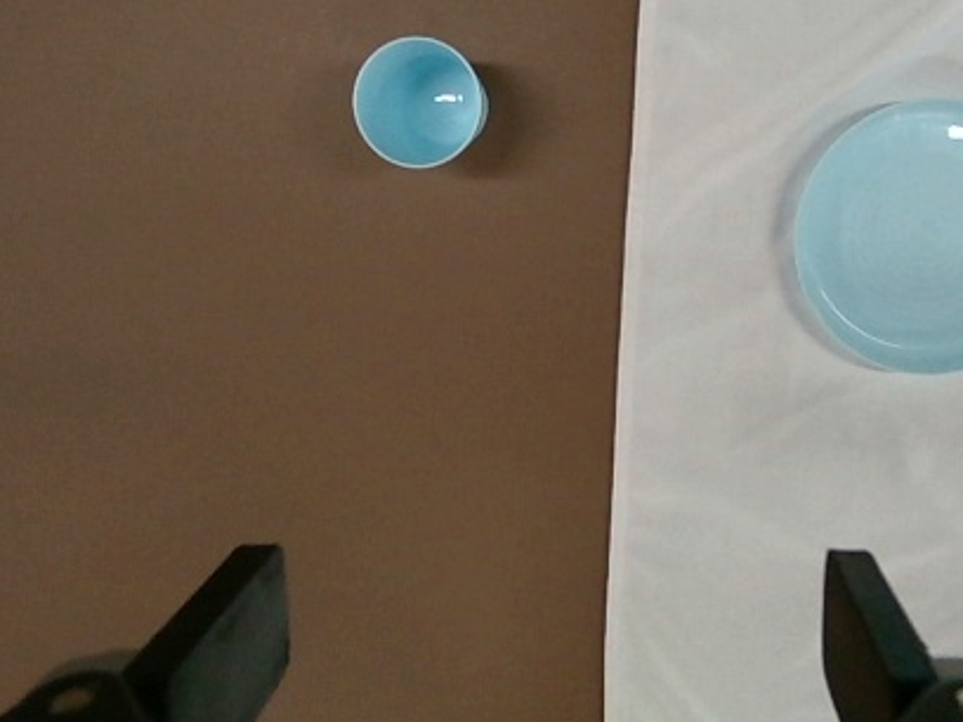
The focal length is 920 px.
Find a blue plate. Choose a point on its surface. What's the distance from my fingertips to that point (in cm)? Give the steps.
Where the fingertips would meet: at (554, 601), depth ≈ 16.4 cm
Blue plate: at (938, 220), depth ≈ 61.2 cm
Ahead = object depth - fingertip depth = 61.2 - 16.4 = 44.8 cm
Right of the fingertips ≈ 22.9 cm
Down from the fingertips ≈ -8.6 cm
Straight-line distance = √(ahead² + right² + down²) = √(44.8² + 22.9² + (-8.6)²) = 51.0 cm
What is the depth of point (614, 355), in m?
0.634
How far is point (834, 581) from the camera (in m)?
0.143
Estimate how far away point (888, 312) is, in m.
0.619
